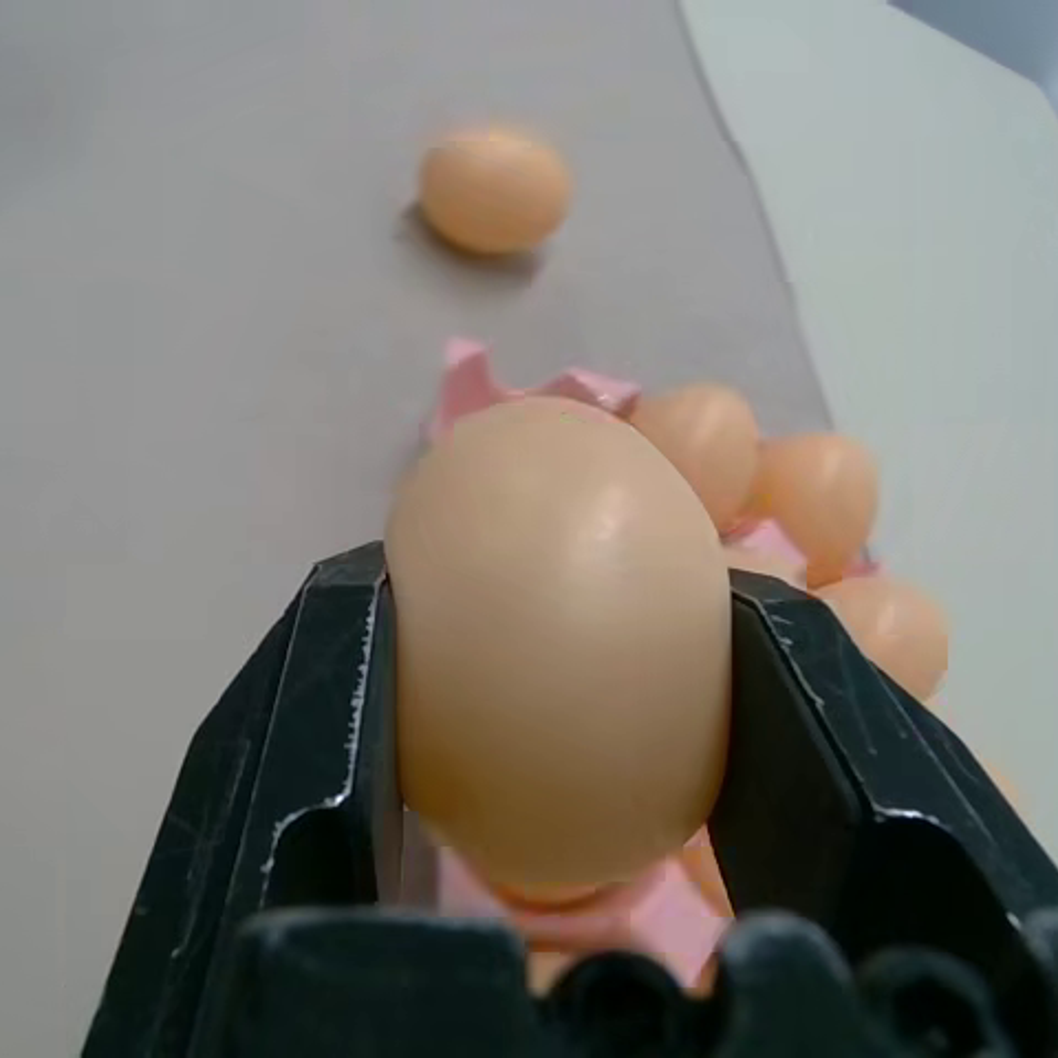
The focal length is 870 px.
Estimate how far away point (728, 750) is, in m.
0.08
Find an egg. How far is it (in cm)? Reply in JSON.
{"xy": [556, 640], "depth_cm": 7.8}
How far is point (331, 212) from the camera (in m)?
0.28
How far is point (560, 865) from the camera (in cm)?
8.1
